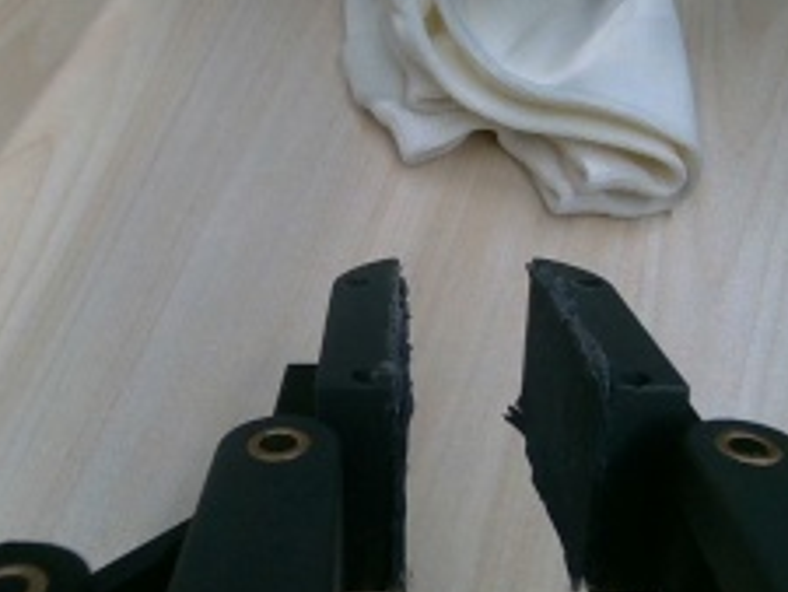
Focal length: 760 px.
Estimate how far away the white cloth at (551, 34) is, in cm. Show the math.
True span: about 8.7 cm
Opposite edges: (349, 23), (681, 42)
Span in the image = sqrt((681 - 349)^2 + (42 - 23)^2) = 333 px
Distance = focal length * true span / span in the image = 760 * 8.7 / 333 = 19.9 cm
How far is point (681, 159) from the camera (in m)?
0.180
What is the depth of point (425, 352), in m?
0.172
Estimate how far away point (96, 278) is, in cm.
17.7
